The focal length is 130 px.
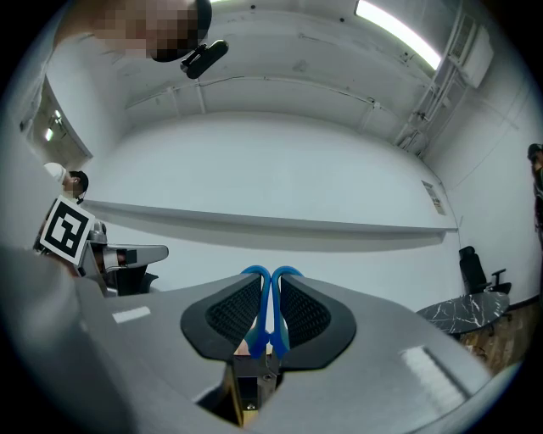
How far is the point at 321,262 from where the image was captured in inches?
31.15

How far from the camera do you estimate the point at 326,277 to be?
74.4 cm

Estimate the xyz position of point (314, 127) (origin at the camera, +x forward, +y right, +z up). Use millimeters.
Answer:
(1368, 518, 1057)

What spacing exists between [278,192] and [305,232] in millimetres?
340

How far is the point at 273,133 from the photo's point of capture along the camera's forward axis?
120.8 cm

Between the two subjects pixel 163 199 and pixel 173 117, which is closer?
pixel 163 199

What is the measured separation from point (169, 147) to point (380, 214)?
2065 millimetres

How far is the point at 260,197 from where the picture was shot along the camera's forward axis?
0.80 m

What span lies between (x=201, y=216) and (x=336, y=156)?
49.95 inches

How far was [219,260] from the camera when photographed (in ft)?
2.48

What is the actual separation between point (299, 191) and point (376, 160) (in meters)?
1.16

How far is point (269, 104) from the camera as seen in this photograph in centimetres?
141.1

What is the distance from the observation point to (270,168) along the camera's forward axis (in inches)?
37.07

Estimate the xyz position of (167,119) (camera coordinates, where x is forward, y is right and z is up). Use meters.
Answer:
(1.424, -1.672, 1.491)

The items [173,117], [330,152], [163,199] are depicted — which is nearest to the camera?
[163,199]

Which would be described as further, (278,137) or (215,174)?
(278,137)

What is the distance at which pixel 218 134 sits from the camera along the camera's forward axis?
1163mm
